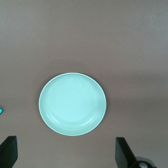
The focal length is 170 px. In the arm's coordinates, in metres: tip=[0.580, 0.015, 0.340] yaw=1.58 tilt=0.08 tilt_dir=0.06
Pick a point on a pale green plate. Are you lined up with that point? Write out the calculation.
Pale green plate: at (72, 104)
Going straight down, the gripper lands at: (73, 77)
Error right in the image ≈ -0.005 m
Error up in the image ≈ -0.082 m
Image right, in the arm's axes = (cos(yaw), sin(yaw)) = (cos(1.58), sin(1.58)) = (-0.009, 1.000)
Image up, in the arm's axes = (-sin(yaw), cos(yaw)) = (-1.000, -0.009)
Move = error right × image right + error up × image up = -0.005 × (-0.009, 1.000) + (-0.082) × (-1.000, -0.009) = (0.082, -0.004) m
New position = tip + move = (0.580, 0.015) + (0.082, -0.004) = (0.662, 0.011) m
Length of the move = √(0.082² + (-0.004)²) = 0.082 m
Lined up (within 0.02 m)? 0.082 ≥ 0.02, so no
